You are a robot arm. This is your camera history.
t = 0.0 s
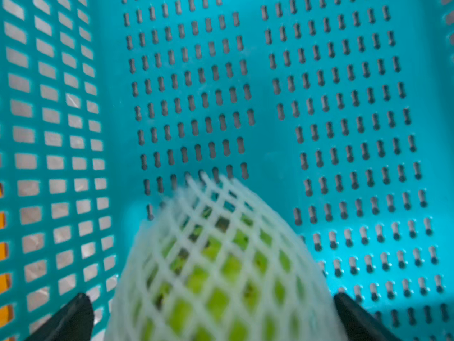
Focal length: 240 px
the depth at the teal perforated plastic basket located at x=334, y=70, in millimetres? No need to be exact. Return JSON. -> {"value_mm": 158}
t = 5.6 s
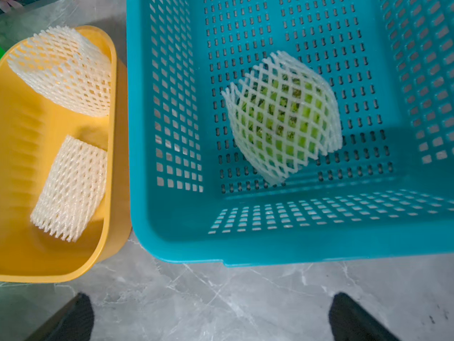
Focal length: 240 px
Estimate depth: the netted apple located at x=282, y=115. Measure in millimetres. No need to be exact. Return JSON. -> {"value_mm": 187}
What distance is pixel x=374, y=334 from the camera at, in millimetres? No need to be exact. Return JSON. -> {"value_mm": 75}
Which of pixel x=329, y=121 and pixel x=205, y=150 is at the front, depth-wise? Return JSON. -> {"value": "pixel x=329, y=121"}
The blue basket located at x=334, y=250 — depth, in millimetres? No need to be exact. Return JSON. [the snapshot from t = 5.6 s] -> {"value_mm": 145}
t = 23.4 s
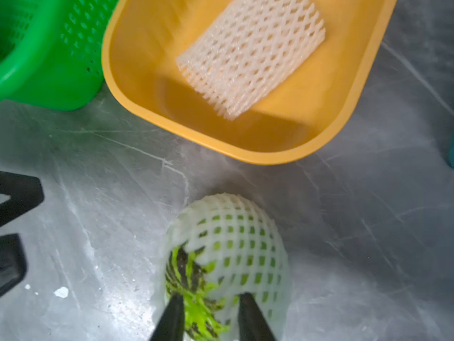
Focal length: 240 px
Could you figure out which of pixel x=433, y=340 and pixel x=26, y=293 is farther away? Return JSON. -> {"value": "pixel x=26, y=293"}
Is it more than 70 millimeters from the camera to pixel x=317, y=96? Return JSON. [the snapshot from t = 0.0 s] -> {"value": true}
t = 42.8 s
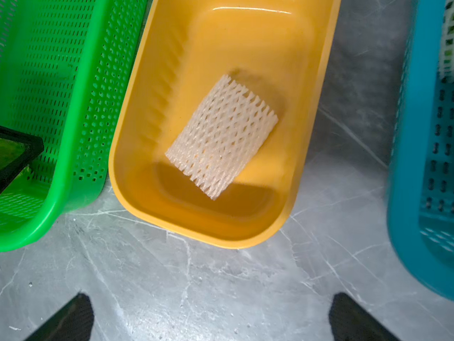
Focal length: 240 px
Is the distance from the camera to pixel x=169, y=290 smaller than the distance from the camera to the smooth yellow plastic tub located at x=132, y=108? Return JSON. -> {"value": false}
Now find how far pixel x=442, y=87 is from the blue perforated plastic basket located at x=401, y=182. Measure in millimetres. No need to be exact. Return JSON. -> {"value_mm": 163}
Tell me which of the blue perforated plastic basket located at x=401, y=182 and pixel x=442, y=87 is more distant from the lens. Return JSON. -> {"value": "pixel x=442, y=87"}
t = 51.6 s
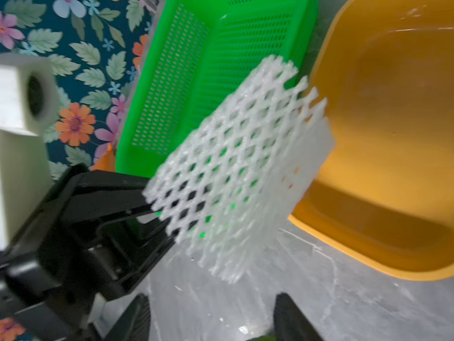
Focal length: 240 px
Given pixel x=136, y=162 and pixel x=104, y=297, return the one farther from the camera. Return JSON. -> {"value": "pixel x=136, y=162"}
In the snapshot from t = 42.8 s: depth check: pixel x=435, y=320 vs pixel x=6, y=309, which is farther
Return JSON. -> {"value": "pixel x=6, y=309"}
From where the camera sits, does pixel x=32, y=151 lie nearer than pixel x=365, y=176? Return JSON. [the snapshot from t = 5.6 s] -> {"value": false}
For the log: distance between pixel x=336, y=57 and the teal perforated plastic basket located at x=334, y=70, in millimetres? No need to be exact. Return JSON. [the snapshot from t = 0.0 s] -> {"value_mm": 7}
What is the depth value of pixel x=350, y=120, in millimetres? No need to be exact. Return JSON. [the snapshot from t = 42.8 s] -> {"value_mm": 246}
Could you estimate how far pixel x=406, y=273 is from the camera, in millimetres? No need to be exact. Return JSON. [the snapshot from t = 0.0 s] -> {"value_mm": 151}
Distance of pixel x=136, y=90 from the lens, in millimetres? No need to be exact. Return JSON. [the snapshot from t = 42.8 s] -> {"value_mm": 216}
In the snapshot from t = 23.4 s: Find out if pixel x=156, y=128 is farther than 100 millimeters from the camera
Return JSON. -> {"value": true}
